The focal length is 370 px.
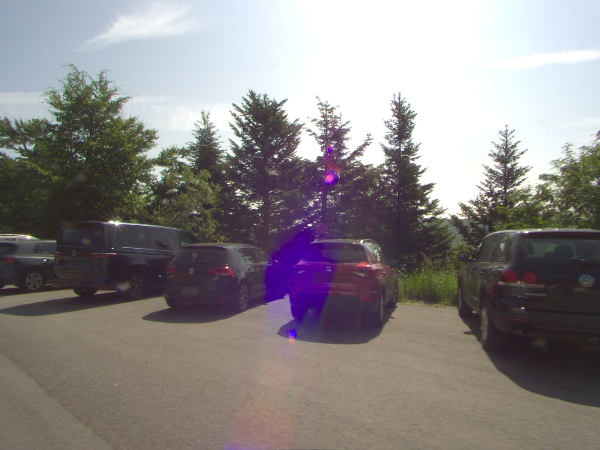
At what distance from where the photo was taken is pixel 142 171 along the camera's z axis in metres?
19.3

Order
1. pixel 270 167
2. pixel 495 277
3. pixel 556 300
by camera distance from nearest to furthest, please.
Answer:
1. pixel 556 300
2. pixel 495 277
3. pixel 270 167

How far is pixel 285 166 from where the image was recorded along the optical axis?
1695cm

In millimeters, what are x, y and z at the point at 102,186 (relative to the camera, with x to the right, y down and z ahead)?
(-9924, -1855, 18812)

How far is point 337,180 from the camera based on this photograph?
17811mm

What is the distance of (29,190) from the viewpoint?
74.2 ft

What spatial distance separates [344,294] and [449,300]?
16.1ft

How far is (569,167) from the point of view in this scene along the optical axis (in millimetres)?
10453

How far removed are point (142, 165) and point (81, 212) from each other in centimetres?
351

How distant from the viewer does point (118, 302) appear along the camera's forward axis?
8823 mm

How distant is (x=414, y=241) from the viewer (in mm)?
17039

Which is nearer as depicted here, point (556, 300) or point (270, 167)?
point (556, 300)

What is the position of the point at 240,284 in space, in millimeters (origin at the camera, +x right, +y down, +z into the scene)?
(-1235, 1190, 7706)

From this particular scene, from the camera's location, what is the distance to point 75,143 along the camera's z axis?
19016mm

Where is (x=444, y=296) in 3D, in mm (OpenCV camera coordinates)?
(3998, 1883, 10033)

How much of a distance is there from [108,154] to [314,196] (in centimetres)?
1063

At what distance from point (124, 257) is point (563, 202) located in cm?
1260

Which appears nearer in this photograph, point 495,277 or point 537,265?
point 537,265

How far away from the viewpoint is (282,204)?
600 inches

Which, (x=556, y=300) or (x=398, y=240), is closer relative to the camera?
(x=556, y=300)

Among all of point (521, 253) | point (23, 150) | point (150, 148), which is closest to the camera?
point (521, 253)

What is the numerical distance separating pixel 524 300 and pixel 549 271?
439 millimetres

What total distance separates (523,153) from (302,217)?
10884 millimetres
